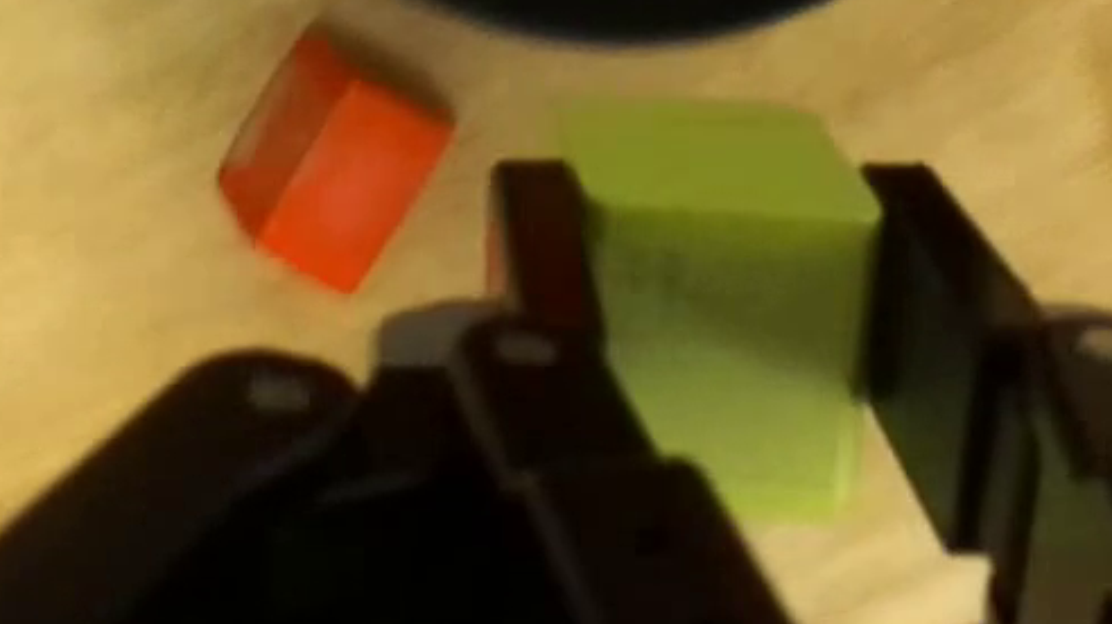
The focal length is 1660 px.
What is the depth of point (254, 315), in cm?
37.3
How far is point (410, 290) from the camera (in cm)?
37.6
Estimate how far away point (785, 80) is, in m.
0.373
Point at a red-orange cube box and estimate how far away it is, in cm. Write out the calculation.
Location: (340, 145)
Opposite edges: (272, 252), (381, 80)
Size in the image = sqrt((381 - 272)^2 + (252 - 80)^2) = 204 px
Physical size: about 4.1 cm
Depth = focal length * physical size / size in the image = 1660 * 4.1 / 204 = 33.4 cm
